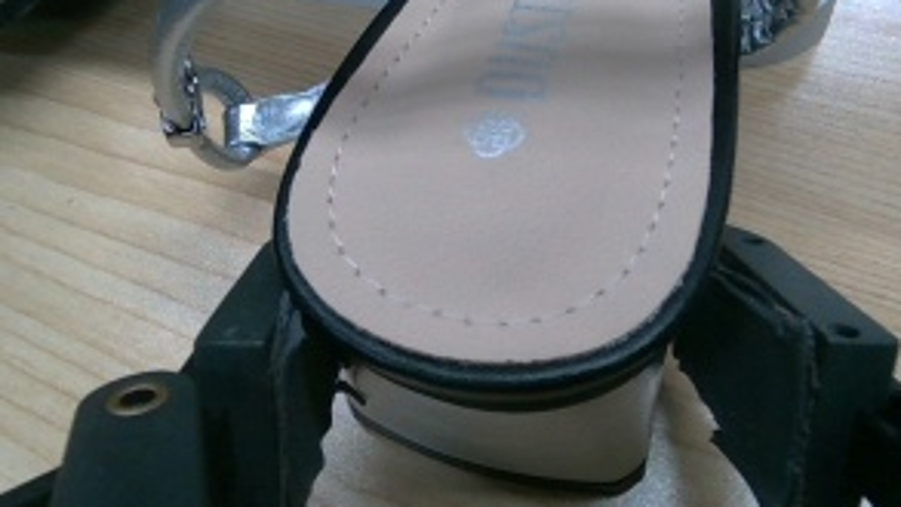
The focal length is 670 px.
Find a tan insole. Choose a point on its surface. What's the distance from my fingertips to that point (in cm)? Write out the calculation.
Where the fingertips would meet: pixel (506, 271), depth ~ 11.2 cm
Tan insole: pixel (496, 195), depth ~ 7.9 cm
Ahead = object depth - fingertip depth = 7.9 - 11.2 = -3.3 cm
Right of the fingertips ~ -0.4 cm
Down from the fingertips ~ -1.1 cm
Straight-line distance = sqrt(ahead**2 + right**2 + down**2) = sqrt((-3.3)**2 + (-0.4)**2 + (-1.1)**2) = 3.5 cm
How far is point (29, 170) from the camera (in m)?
0.167
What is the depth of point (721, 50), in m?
0.088
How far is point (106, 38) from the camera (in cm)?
19.3
